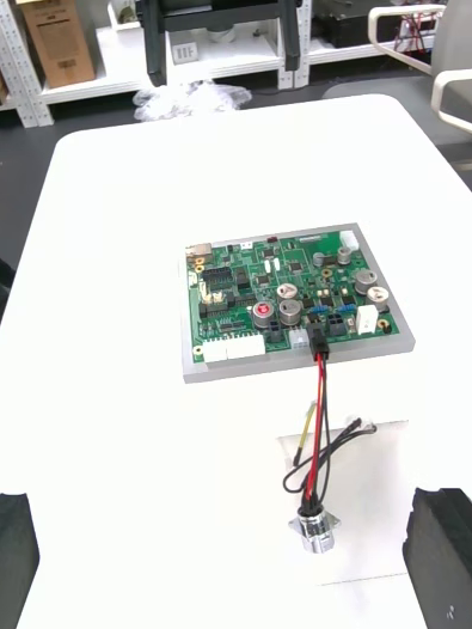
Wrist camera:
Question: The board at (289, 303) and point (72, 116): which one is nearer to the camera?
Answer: The board at (289, 303) sits closer.

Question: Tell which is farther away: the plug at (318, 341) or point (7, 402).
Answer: Point (7, 402), by depth.

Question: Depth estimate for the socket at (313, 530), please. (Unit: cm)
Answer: It's about 42.5 centimeters away.

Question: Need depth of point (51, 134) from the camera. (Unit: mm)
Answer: Close to 2424 millimeters.

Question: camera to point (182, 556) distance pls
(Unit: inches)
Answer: 17.4 inches or so.

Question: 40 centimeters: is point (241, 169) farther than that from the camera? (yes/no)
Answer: Yes.

